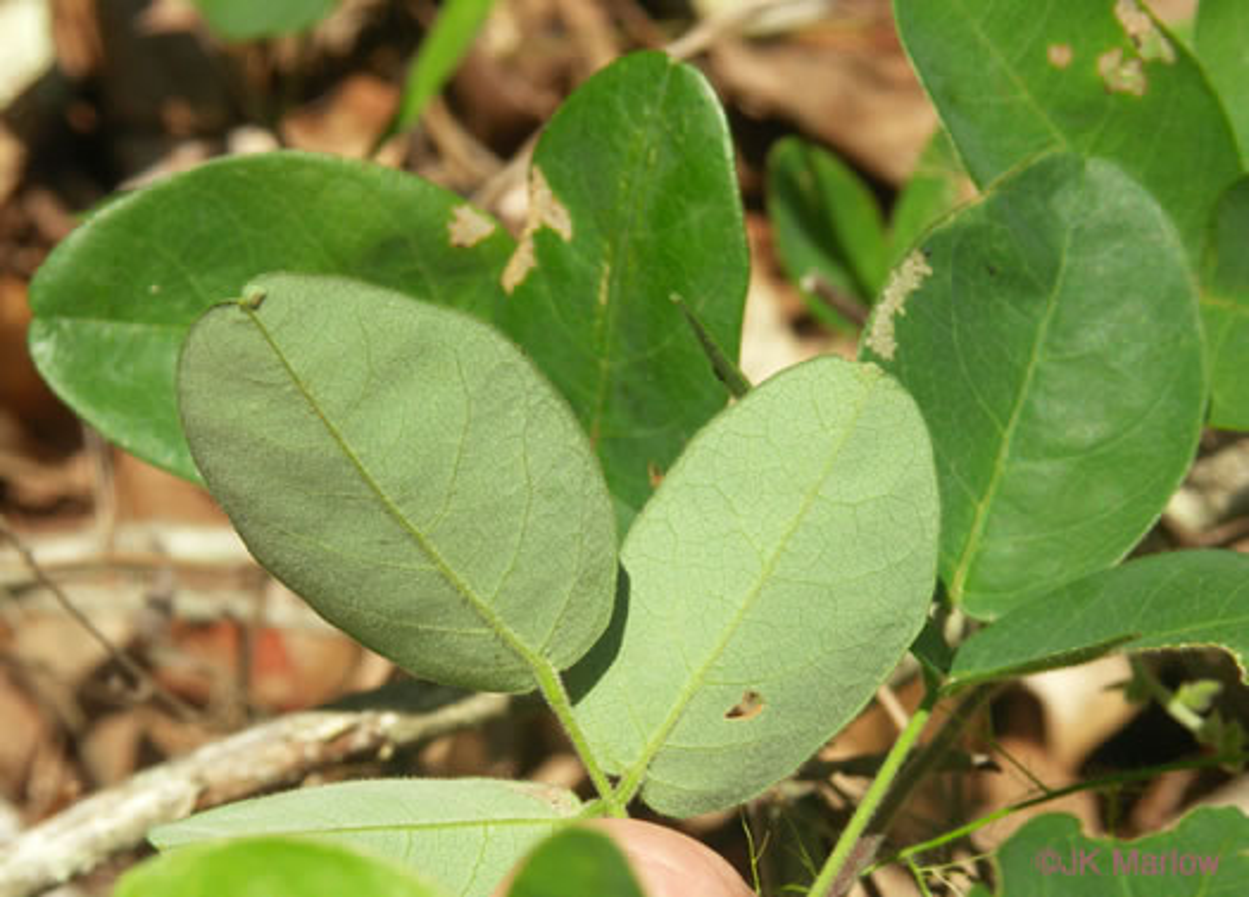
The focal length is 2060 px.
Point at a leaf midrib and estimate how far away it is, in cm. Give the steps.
Location: (741, 610)
Edge pixels: (626, 795), (874, 381)
Apparent span = sqrt((874 - 626)^2 + (795 - 381)^2) = 483 px
Physical span: about 4.4 cm
Depth = focal length * physical span / apparent span = 2060 * 4.4 / 483 = 18.8 cm
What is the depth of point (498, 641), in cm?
18.9
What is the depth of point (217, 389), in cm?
17.6
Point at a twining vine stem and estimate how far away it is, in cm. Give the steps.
Location: (893, 791)
Edge pixels: (817, 895), (976, 686)
Apparent span = sqrt((976 - 817)^2 + (895 - 686)^2) = 263 px
Physical span: about 2.6 cm
Depth = focal length * physical span / apparent span = 2060 * 2.6 / 263 = 20.4 cm
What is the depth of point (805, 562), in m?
0.18
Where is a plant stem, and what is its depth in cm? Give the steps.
Location: (1052, 795)
Edge pixels: (881, 862), (1243, 757)
Apparent span = sqrt((1243 - 881)^2 + (862 - 757)^2) = 377 px
Physical span: about 4.0 cm
Depth = focal length * physical span / apparent span = 2060 * 4.0 / 377 = 21.9 cm
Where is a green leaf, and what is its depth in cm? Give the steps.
Location: (217, 253)
Edge pixels: (32, 343), (460, 201)
Apparent span = sqrt((460 - 32)^2 + (343 - 201)^2) = 451 px
Physical span: about 5.0 cm
Depth = focal length * physical span / apparent span = 2060 * 5.0 / 451 = 22.8 cm
